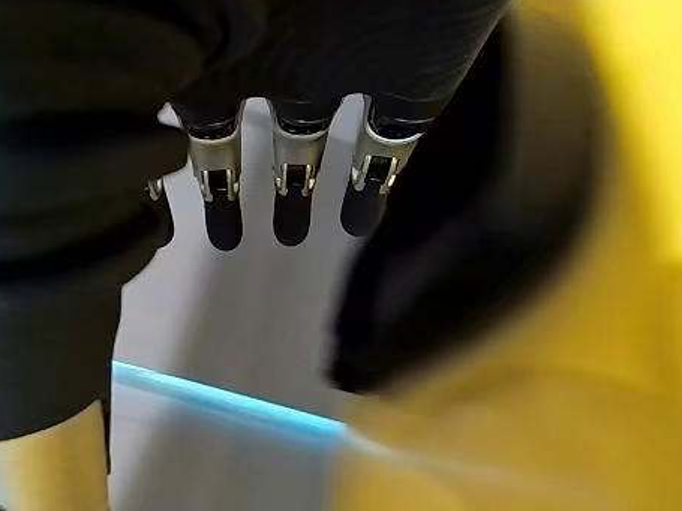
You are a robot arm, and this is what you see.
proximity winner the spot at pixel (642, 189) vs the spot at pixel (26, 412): the spot at pixel (26, 412)
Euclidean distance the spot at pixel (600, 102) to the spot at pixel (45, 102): 8.0 inches
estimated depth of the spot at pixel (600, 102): 7.9 inches
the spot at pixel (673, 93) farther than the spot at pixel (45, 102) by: 5.1 inches
